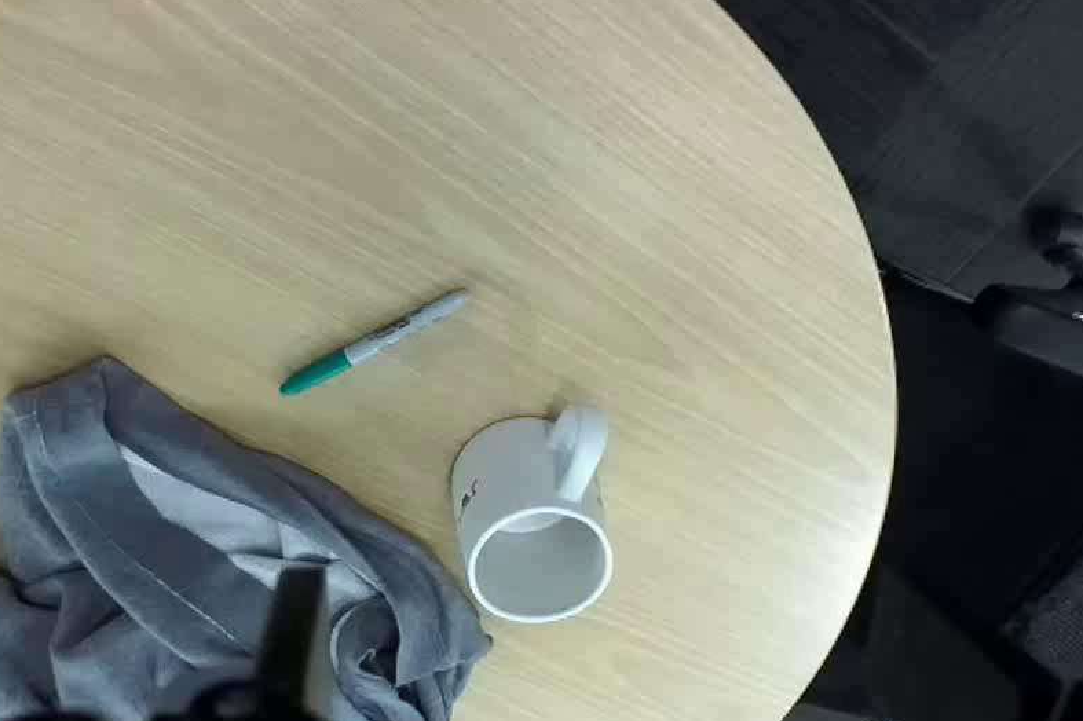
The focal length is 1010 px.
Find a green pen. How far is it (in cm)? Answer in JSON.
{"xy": [445, 306], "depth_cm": 62.5}
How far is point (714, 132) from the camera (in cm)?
58.3
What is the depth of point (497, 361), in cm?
65.1
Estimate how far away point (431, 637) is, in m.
0.728
